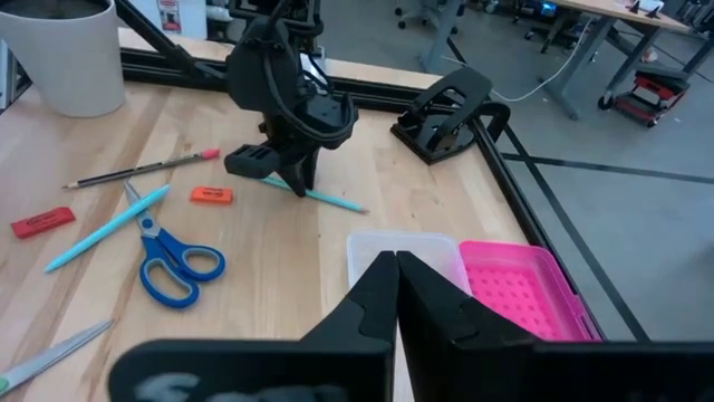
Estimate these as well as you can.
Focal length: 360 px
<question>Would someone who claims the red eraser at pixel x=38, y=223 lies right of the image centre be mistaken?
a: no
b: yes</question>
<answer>b</answer>
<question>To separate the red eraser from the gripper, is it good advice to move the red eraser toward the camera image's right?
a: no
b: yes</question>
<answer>a</answer>
